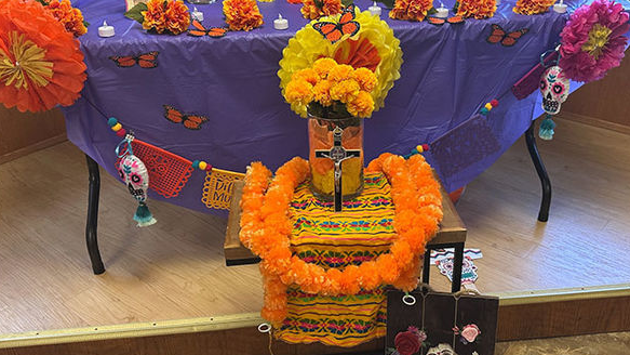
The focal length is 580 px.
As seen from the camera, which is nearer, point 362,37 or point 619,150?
point 362,37

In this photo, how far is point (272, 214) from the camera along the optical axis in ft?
4.31

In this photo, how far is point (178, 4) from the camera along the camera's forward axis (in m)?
1.74

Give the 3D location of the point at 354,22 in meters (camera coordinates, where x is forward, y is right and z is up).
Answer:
(1.33, 0.09, 0.35)

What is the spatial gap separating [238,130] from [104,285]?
2.25 ft

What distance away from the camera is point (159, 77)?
174 cm

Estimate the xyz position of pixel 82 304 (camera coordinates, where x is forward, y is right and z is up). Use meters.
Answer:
(1.90, -0.73, -0.40)

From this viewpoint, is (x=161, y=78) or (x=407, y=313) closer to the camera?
(x=407, y=313)

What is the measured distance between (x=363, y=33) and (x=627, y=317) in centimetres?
130

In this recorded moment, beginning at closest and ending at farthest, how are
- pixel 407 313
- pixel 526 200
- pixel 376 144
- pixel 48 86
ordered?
pixel 407 313, pixel 48 86, pixel 376 144, pixel 526 200

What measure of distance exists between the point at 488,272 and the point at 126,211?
1406 millimetres

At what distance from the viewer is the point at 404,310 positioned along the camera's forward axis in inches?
51.8

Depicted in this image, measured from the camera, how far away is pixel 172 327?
1.77 metres

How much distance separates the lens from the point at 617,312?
1826mm

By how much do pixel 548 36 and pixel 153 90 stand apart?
128 cm

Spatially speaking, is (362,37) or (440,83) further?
(440,83)

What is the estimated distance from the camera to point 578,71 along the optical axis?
5.91 ft

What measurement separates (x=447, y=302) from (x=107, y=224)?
4.83ft

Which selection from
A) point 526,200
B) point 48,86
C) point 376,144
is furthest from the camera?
point 526,200

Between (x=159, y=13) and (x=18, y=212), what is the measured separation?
1.18m

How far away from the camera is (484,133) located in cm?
197

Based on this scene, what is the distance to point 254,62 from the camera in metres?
1.75

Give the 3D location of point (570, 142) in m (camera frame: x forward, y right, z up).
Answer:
(2.75, 1.23, 0.17)
